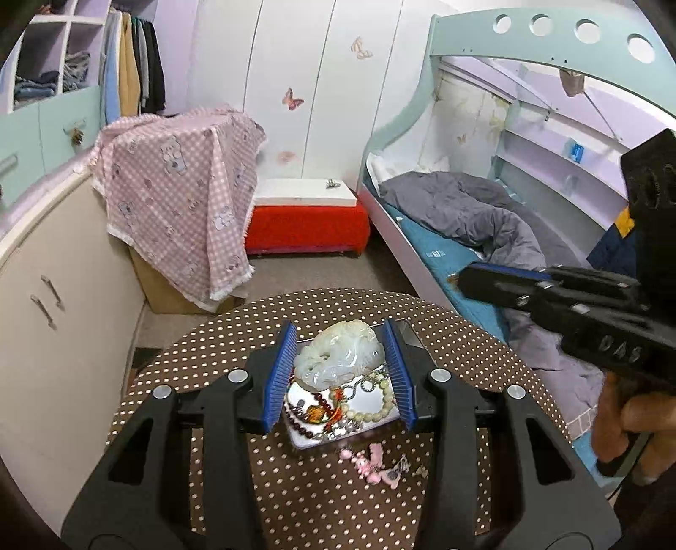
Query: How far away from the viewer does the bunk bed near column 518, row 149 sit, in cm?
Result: about 150.2 cm
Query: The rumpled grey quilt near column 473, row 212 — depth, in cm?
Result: about 108.1 cm
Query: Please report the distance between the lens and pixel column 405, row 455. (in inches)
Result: about 7.7 in
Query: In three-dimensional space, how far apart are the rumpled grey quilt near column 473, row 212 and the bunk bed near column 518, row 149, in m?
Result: about 1.052 m
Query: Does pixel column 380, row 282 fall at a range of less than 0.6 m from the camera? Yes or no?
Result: no
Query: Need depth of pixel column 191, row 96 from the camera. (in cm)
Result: about 104.0 cm
